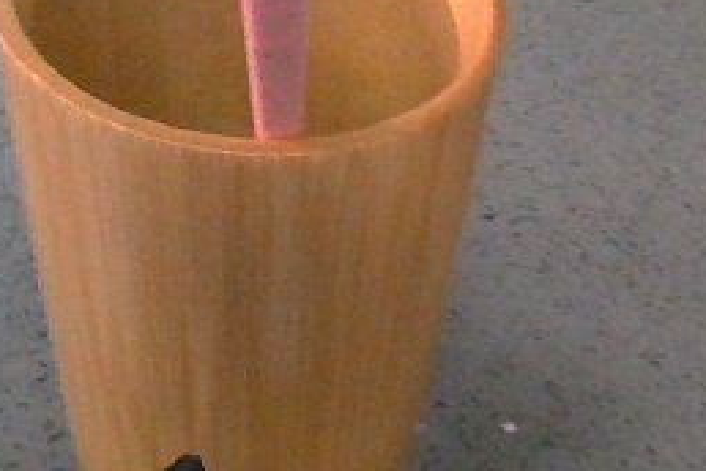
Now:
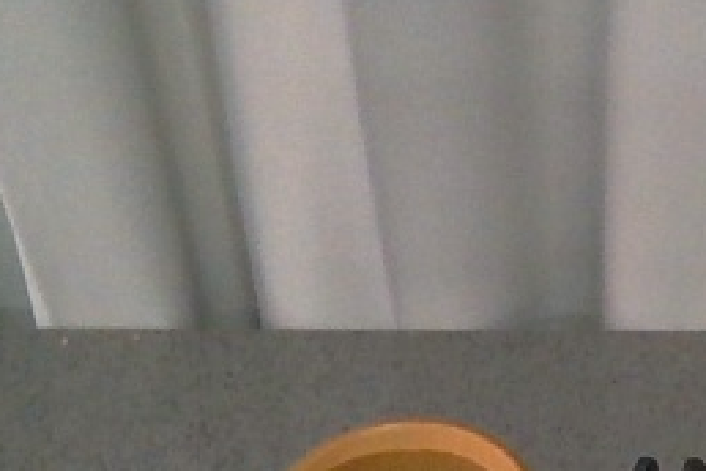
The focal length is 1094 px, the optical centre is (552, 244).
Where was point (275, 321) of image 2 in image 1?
out of view
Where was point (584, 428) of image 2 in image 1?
[670, 88]
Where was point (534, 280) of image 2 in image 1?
out of view
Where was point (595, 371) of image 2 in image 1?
out of view
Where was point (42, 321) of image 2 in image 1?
out of view
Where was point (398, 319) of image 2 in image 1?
out of view
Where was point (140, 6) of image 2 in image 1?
out of view
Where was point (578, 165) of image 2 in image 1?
out of view
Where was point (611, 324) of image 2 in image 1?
out of view
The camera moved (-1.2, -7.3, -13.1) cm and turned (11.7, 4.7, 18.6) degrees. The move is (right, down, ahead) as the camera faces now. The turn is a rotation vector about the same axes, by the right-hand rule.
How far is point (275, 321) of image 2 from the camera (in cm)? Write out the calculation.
Same point in image 1: out of view, so can't triangulate
Depth by eye ≈ 63.4 cm
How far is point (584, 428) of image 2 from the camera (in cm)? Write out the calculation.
Same point in image 1: (670, 88)
Lens distortion: small
Corrected for the turn = (670, 88) rotated by (-11.7, -4.7, -18.6) degrees = (561, 294)
Disparity in y = 294 − 428 = -134 px
Pixels from centre = 294 − 244 = 50 px
Depth = (focal length × move down − pixels from centre × move ahead) / disparity = (1094 × (-7.3) − 50 × (-13.1)) / (-134) = (-7986.2 − (-655)) / (-134) = -7331.2 / (-134) = 54.7 cm
